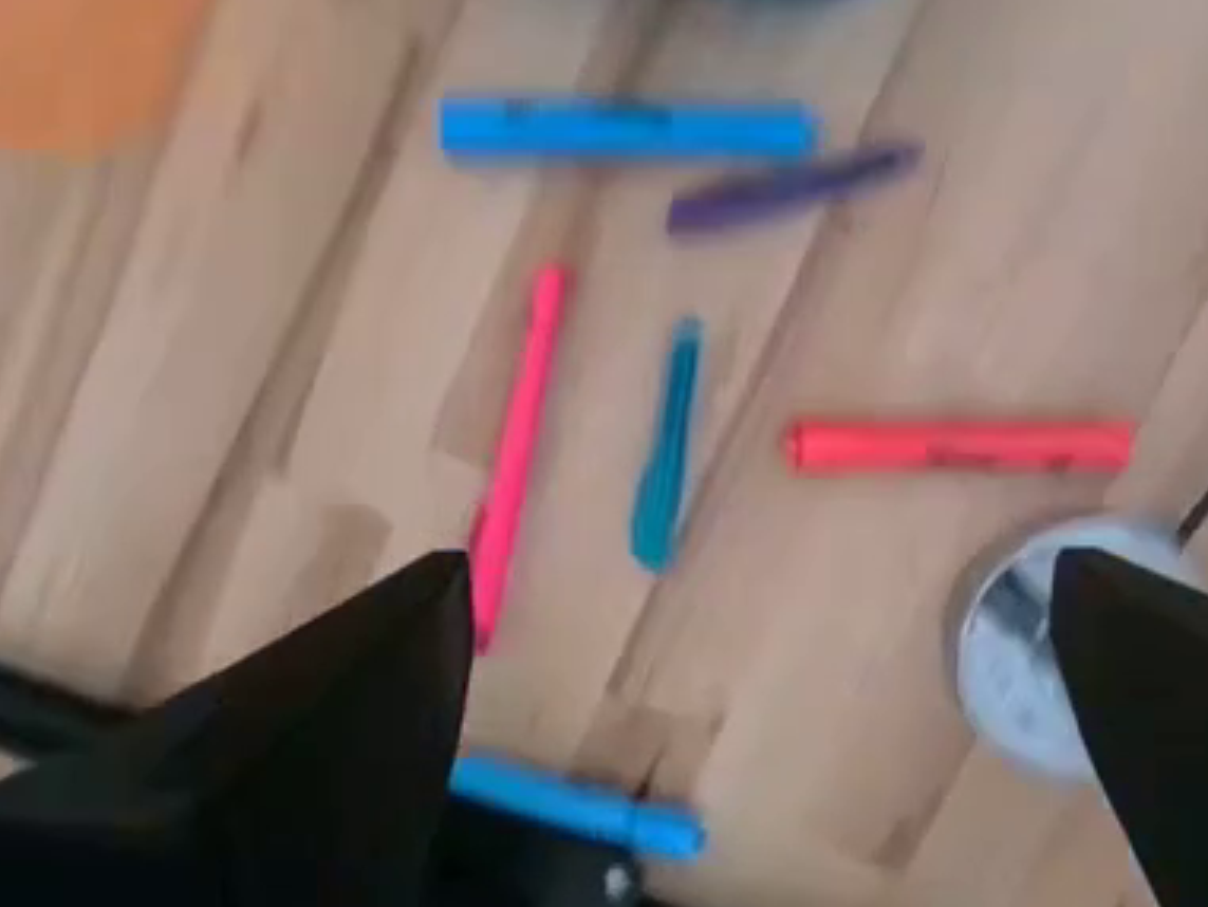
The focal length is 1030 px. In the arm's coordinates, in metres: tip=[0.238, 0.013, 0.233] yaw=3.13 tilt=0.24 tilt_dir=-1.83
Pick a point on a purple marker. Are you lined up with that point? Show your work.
Purple marker: pixel (730, 204)
Spot straight below the gripper: (671, 395)
Gap right in the picture ≈ 0.019 m
Gap up in the picture ≈ 0.064 m
Picture right, in the arm's axes = (cos(yaw), sin(yaw)) = (cos(3.13), sin(3.13)) = (-1.000, 0.012)
Picture up, in the arm's axes = (-sin(yaw), cos(yaw)) = (-0.012, -1.000)
Move = gap right · picture right + gap up · picture up = 0.019 · (-1.000, 0.012) + 0.064 · (-0.012, -1.000) = (-0.020, -0.064) m
Goal = tip + move = (0.238, 0.013) + (-0.020, -0.064) = (0.218, -0.051) m
Distance to move = √((-0.020)² + (-0.064)²) = 0.067 m
Lined up (within 0.02 m)? 0.067 ≥ 0.02, so no
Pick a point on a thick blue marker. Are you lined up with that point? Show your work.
Thick blue marker: pixel (499, 128)
Spot straight below the gripper: (671, 395)
Gap right in the picture ≈ -0.055 m
Gap up in the picture ≈ 0.086 m
Picture right, in the arm's axes = (cos(yaw), sin(yaw)) = (cos(3.13), sin(3.13)) = (-1.000, 0.012)
Picture up, in the arm's axes = (-sin(yaw), cos(yaw)) = (-0.012, -1.000)
Move = gap right · picture right + gap up · picture up = -0.055 · (-1.000, 0.012) + 0.086 · (-0.012, -1.000) = (0.054, -0.087) m
Goal = tip + move = (0.238, 0.013) + (0.054, -0.087) = (0.292, -0.074) m
Distance to move = √(0.054² + (-0.087)²) = 0.102 m
Lined up (within 0.02 m)? 0.102 ≥ 0.02, so no
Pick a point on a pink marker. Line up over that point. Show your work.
Pink marker: pixel (493, 543)
Spot straight below the gripper: (671, 395)
Gap right in the picture ≈ -0.062 m
Gap up in the picture ≈ -0.051 m
Picture right, in the arm's axes = (cos(yaw), sin(yaw)) = (cos(3.13), sin(3.13)) = (-1.000, 0.012)
Picture up, in the arm's axes = (-sin(yaw), cos(yaw)) = (-0.012, -1.000)
Move = gap right · picture right + gap up · picture up = -0.062 · (-1.000, 0.012) + (-0.051) · (-0.012, -1.000) = (0.063, 0.050) m
Goal = tip + move = (0.238, 0.013) + (0.063, 0.050) = (0.301, 0.063) m
Distance to move = √(0.063² + 0.050²) = 0.080 m
Lined up before moving (within 0.02 m)? 0.080 ≥ 0.02, so no
